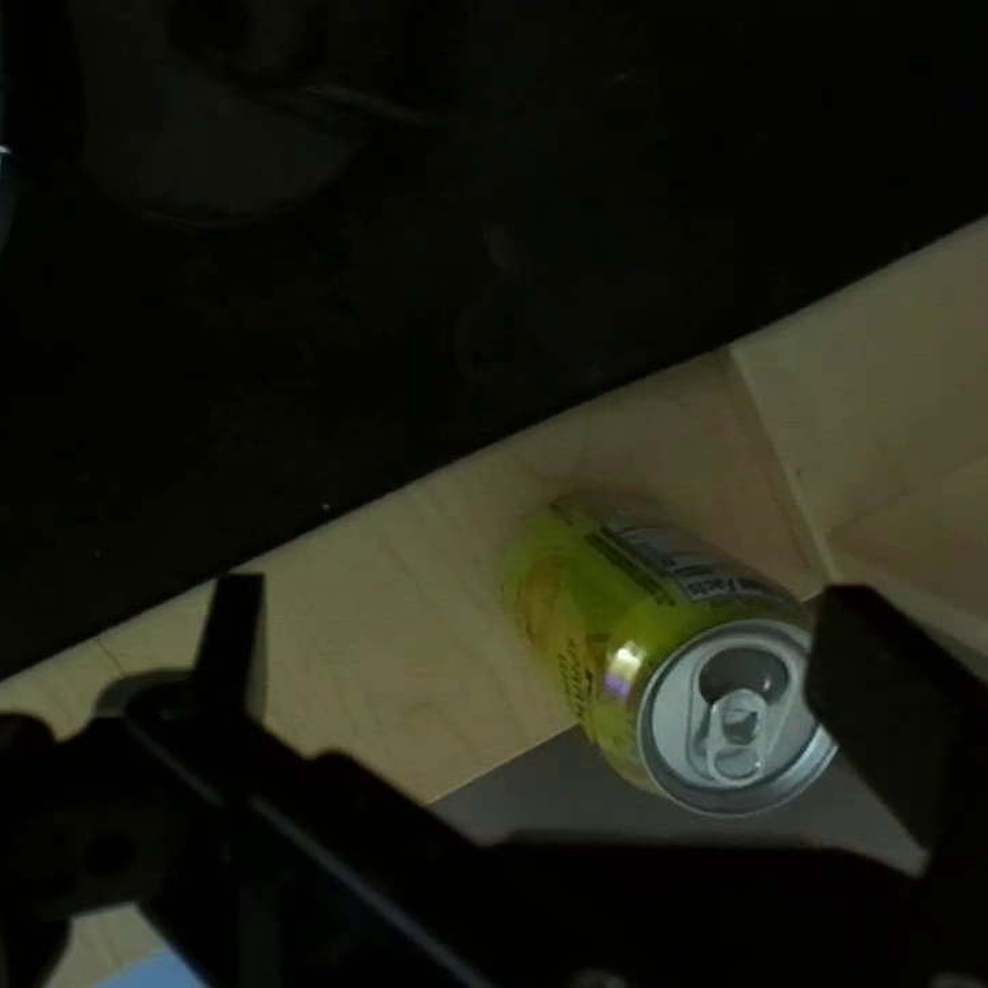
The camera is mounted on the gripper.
the can observed depth	0.243 metres
the can physical width	0.061 metres
